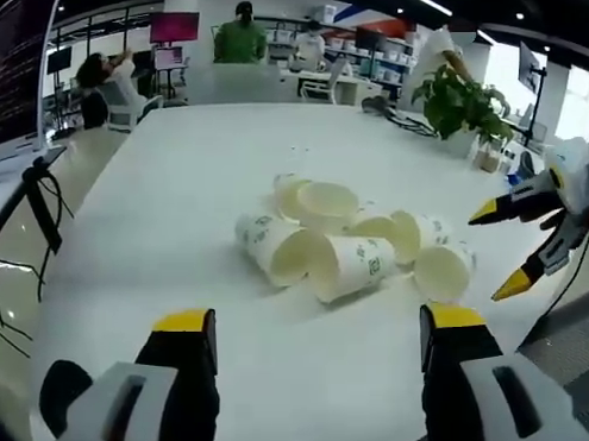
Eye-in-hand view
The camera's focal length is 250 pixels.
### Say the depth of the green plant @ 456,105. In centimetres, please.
69.2 centimetres

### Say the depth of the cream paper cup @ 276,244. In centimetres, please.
25.3 centimetres

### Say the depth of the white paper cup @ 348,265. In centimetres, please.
23.9 centimetres

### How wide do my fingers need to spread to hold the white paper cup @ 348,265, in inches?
2.3 inches

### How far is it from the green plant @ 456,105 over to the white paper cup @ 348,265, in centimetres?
71.9 centimetres

